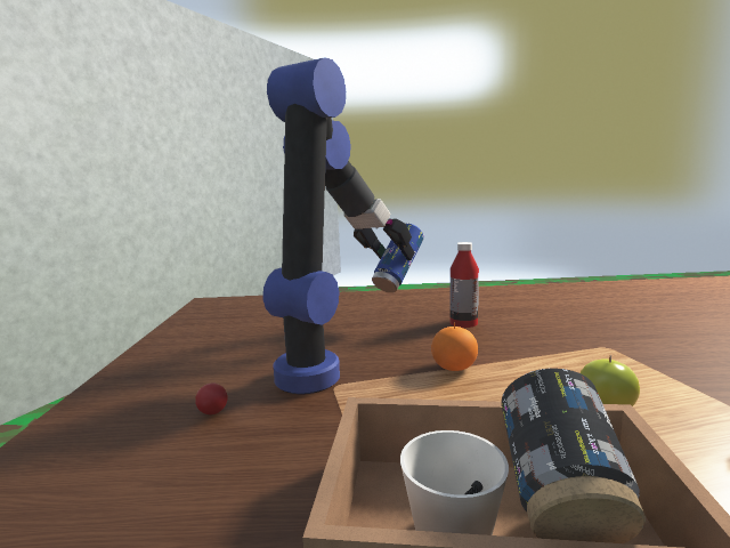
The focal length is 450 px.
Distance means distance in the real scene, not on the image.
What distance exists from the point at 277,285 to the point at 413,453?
13.63 inches

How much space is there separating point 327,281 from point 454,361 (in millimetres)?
235

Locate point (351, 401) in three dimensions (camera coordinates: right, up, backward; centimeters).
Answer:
(-1.5, -14.2, -49.7)

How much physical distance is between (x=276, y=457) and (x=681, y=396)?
0.558 m

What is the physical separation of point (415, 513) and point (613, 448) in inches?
6.42

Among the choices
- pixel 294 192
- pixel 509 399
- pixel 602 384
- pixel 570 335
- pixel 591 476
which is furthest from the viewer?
pixel 570 335

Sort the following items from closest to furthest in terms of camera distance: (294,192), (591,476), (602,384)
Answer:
(591,476), (602,384), (294,192)

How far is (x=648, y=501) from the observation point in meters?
0.407

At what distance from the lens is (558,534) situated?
0.314m

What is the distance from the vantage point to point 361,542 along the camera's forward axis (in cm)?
30.7

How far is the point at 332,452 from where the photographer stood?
407 mm

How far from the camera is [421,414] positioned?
48.6 centimetres

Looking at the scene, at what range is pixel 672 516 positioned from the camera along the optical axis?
368 mm

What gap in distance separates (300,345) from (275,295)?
0.085 m

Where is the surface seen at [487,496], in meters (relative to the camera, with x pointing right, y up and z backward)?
(0.094, -0.170, -0.342)

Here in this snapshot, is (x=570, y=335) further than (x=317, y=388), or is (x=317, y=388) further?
(x=570, y=335)

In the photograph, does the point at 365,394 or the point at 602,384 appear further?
the point at 365,394

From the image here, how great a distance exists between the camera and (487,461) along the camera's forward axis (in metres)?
0.402

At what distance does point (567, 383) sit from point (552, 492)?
91 mm

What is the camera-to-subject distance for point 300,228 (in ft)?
2.137

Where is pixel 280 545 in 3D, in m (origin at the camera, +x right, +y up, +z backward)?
(-0.076, -0.243, -0.401)

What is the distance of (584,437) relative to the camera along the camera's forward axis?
0.316m
